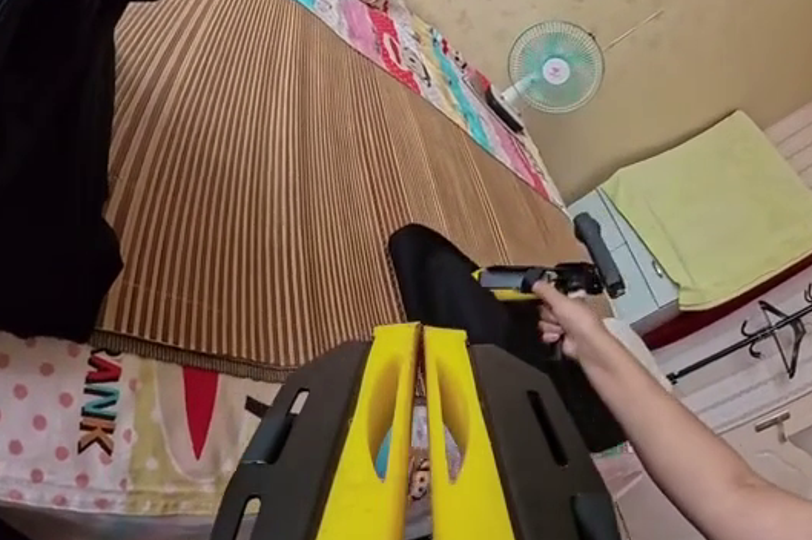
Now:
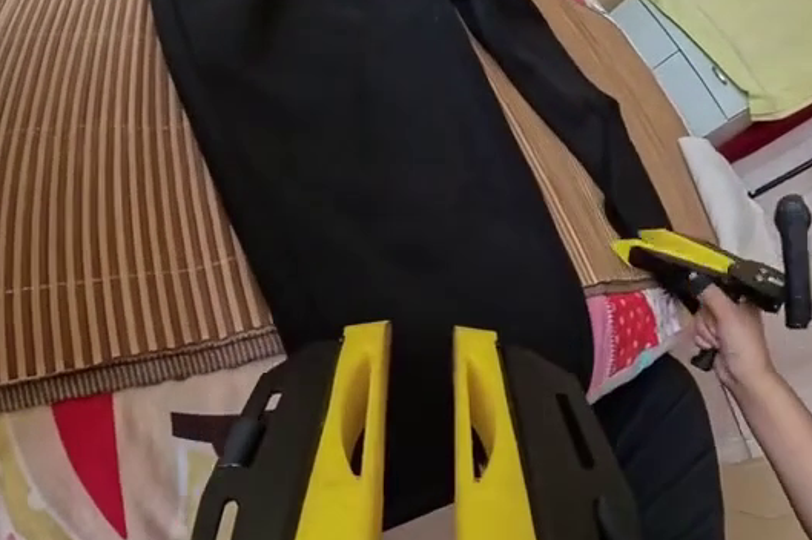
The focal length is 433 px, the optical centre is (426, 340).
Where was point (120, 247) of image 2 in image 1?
[234, 298]
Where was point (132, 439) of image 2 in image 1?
[222, 403]
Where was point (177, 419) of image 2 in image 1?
[249, 400]
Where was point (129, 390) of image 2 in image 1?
[227, 375]
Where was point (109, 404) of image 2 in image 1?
[216, 378]
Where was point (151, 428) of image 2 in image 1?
[233, 401]
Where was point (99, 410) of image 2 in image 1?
[209, 379]
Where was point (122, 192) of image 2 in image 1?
[238, 267]
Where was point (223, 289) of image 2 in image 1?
[286, 341]
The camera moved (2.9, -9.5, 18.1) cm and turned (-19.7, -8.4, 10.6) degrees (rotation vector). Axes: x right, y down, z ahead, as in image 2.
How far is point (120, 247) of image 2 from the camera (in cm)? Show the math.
Same point in image 1: (234, 298)
Lens distortion: too large to triangulate
Depth: about 20.8 cm
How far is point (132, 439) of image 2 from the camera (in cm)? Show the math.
Same point in image 1: (222, 403)
Lens distortion: too large to triangulate
Depth: about 18.7 cm
